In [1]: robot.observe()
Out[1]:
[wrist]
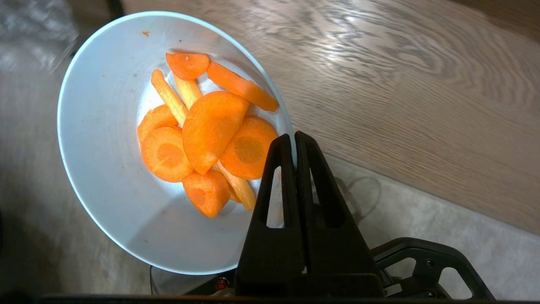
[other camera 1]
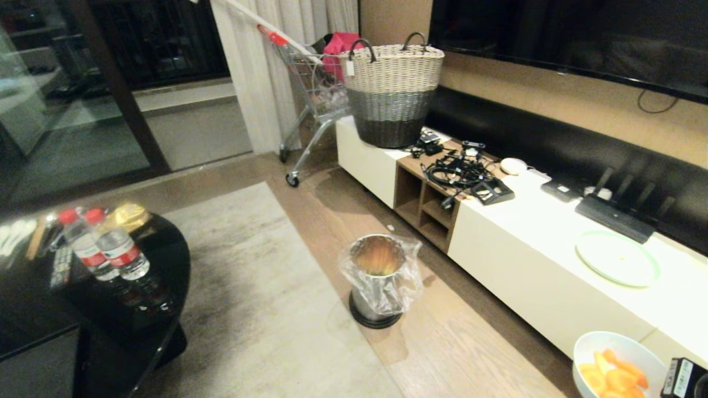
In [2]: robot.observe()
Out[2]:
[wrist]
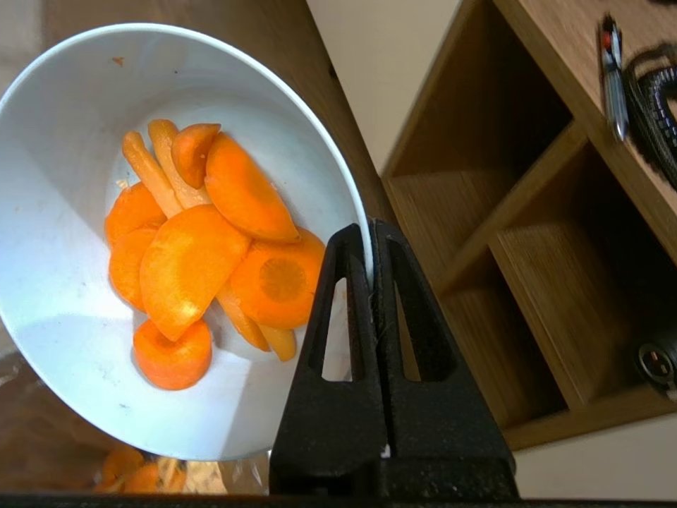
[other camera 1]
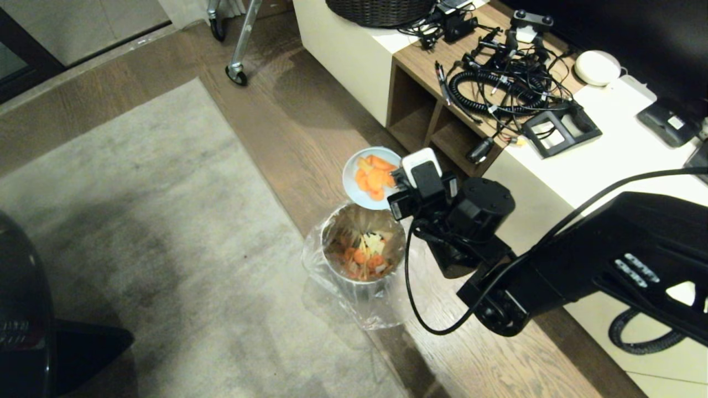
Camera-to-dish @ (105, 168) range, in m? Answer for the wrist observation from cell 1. 0.159m
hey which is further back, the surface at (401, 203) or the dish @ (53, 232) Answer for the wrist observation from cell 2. the surface at (401, 203)
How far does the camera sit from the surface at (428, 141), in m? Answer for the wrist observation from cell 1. 0.677m
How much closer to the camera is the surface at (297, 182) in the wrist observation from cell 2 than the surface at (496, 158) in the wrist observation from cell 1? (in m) 0.505m
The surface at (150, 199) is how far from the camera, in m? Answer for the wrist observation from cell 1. 0.173m
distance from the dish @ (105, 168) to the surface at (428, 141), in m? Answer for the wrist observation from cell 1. 0.717m
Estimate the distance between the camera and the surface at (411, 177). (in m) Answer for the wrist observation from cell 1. 0.706m
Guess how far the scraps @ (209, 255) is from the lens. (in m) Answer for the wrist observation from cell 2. 0.153m
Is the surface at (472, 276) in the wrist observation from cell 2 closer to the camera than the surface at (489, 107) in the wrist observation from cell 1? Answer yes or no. yes
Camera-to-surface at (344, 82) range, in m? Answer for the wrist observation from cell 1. 0.672m
